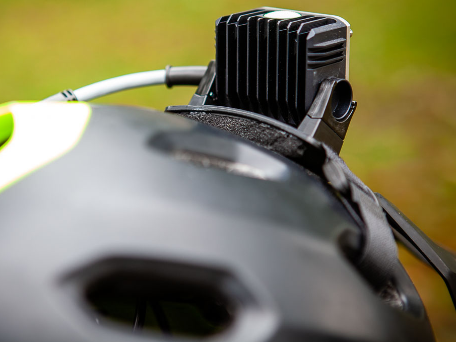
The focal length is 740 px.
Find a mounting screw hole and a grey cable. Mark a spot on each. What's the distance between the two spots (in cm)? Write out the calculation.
Mounting screw hole: at (341, 98), depth ≈ 21.7 cm
Grey cable: at (142, 81), depth ≈ 27.5 cm
Gap in the image plane ≈ 6.2 cm
Depth gap = 27.5 − 21.7 = 5.8 cm
Straight-line distance = √(gap in the image plane² + depth gap²) = √(6.2² + 5.8²) = 8.5 cm
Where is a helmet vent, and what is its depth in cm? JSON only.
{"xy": [162, 300], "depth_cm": 20.9}
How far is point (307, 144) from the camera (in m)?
0.196
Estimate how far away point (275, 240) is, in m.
0.169
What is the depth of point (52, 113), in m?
0.188
